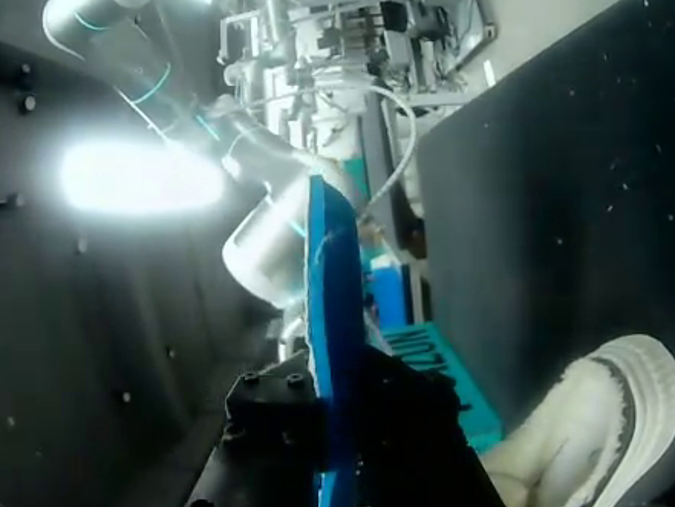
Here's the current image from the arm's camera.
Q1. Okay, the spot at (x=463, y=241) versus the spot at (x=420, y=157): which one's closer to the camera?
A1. Should be the spot at (x=463, y=241).

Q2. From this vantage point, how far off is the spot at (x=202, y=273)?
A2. The camera is 14.2 feet from the spot at (x=202, y=273).

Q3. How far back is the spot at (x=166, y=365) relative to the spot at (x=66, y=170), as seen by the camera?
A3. Around 3.8 feet deeper.

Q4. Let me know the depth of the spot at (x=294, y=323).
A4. 1.1 feet or so.

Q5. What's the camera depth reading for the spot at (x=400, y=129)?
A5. It's about 4.0 feet away.

